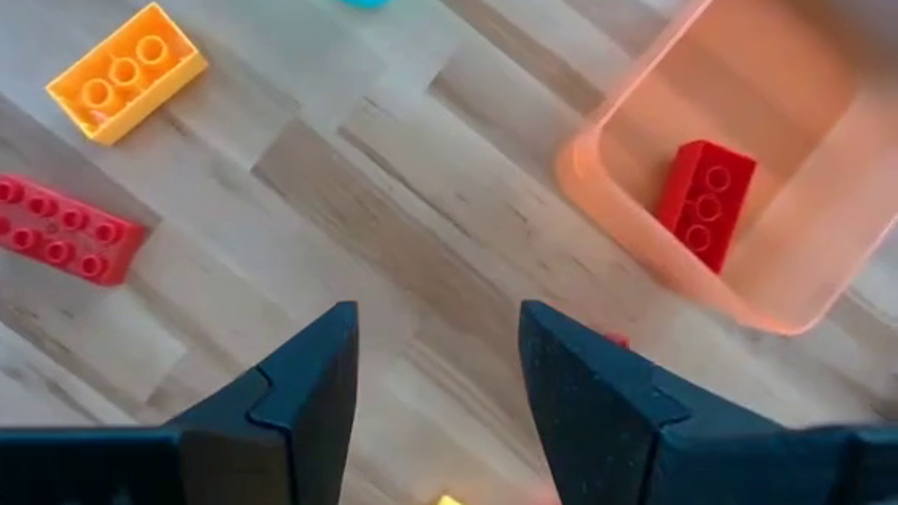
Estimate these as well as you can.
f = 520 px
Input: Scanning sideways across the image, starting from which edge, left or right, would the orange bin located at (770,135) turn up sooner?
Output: Right
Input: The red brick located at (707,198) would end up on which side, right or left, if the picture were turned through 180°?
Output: Left
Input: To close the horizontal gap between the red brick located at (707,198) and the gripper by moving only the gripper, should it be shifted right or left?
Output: Right
